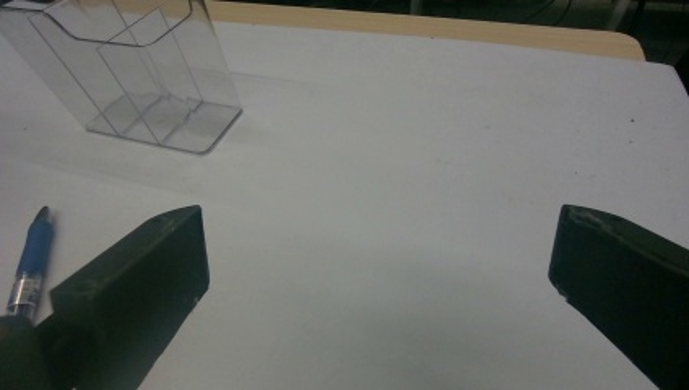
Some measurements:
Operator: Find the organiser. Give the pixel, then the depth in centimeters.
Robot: (x=130, y=69), 21.0 centimeters
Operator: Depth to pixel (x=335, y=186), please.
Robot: 23.2 centimeters
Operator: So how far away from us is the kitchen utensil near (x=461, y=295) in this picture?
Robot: No kitchen utensil visible
